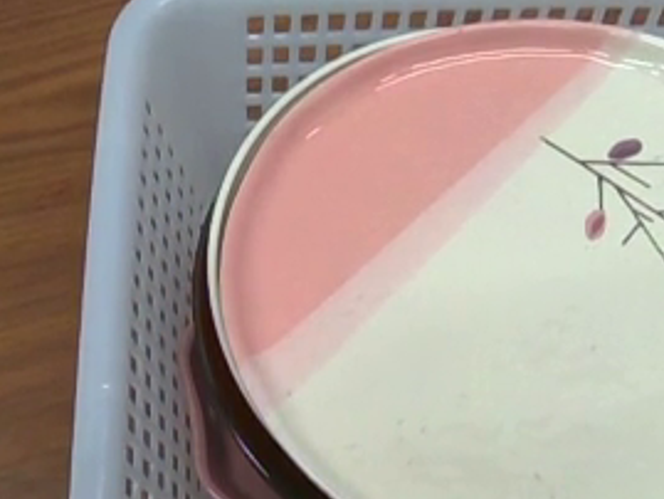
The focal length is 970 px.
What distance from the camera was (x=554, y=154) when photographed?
0.346 meters

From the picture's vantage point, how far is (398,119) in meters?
0.350

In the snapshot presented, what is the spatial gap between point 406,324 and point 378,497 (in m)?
0.058

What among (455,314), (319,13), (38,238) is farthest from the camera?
(38,238)

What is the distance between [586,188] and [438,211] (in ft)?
0.161

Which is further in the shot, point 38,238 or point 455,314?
point 38,238

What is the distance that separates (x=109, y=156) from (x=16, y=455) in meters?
0.137

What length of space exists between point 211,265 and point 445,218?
0.078m

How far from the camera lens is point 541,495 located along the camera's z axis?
0.908 feet

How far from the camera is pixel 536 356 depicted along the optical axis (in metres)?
0.303

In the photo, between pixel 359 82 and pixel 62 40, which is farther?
pixel 62 40

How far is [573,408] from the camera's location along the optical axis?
11.55 inches

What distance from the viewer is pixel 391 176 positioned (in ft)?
1.106

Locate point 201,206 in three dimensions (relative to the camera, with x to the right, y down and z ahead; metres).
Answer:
(-0.056, -0.018, 0.414)

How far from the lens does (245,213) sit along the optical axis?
12.71 inches

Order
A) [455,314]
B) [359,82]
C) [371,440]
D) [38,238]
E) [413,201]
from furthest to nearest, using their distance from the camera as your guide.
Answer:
1. [38,238]
2. [359,82]
3. [413,201]
4. [455,314]
5. [371,440]

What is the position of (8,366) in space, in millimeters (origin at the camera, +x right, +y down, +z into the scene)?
(-139, 50, 399)

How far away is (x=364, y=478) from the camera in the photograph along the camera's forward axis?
0.902 feet

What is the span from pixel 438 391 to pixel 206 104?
168 millimetres

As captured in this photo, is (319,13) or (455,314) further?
(319,13)

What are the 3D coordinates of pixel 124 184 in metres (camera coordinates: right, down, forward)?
(-0.071, -0.022, 0.327)

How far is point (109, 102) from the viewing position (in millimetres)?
342

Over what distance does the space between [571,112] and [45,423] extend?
0.767 feet
